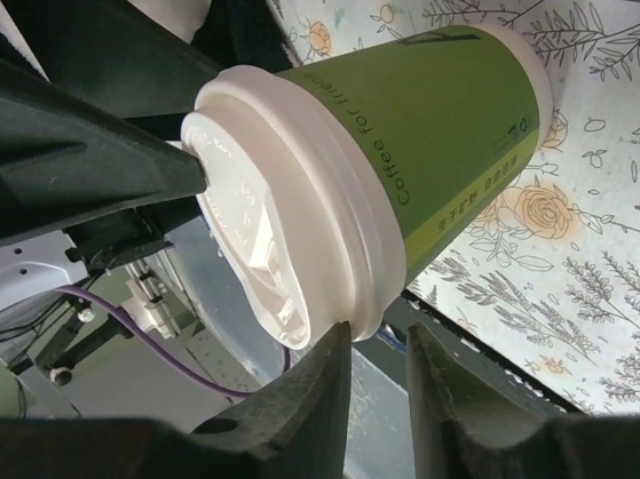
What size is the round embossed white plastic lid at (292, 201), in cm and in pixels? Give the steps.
Actual span ~ 8.2 cm
Endpoints: (224, 72), (364, 337)
Span in pixels = sqrt((364 - 224)**2 + (337 - 72)**2) = 300 px
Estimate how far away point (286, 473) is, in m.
0.054
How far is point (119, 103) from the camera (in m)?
0.207
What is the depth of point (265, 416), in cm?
7.6
